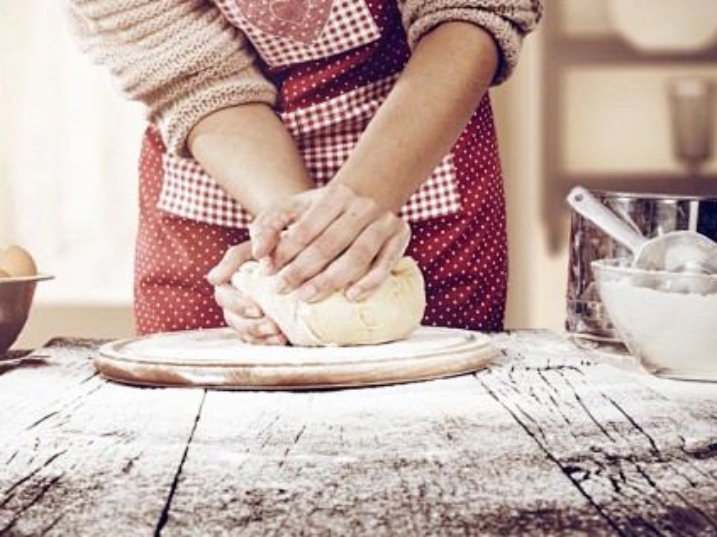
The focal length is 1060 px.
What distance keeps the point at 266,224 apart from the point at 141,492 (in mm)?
575

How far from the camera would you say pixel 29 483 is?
2.05 ft

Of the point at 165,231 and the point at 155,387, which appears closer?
the point at 155,387

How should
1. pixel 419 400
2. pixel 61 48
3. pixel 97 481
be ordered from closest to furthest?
pixel 97 481 < pixel 419 400 < pixel 61 48

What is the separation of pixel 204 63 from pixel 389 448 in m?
0.83

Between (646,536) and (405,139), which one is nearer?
(646,536)

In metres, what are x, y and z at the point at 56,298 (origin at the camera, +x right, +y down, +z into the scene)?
(-1.12, 0.11, 3.88)

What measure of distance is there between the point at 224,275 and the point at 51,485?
0.65 metres

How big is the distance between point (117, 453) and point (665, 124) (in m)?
3.06

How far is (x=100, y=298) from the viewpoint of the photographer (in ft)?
12.8

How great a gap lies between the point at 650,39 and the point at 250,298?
2.49 meters

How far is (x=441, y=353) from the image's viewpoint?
1053 millimetres

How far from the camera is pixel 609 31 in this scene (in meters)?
3.41

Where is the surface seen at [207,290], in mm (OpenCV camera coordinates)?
(-231, 34, 1608)

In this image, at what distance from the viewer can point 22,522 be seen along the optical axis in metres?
0.54

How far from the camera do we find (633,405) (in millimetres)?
874

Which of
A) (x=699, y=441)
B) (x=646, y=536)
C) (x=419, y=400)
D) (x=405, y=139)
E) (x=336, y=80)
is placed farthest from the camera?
(x=336, y=80)

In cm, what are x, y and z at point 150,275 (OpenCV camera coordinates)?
(-33, 1, 165)

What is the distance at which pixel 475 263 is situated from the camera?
5.36 feet

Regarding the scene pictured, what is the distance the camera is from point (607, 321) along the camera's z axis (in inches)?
50.2

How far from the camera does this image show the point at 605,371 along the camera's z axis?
1044mm

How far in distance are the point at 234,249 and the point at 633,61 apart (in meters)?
2.38

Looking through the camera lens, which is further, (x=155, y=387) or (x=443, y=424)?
(x=155, y=387)
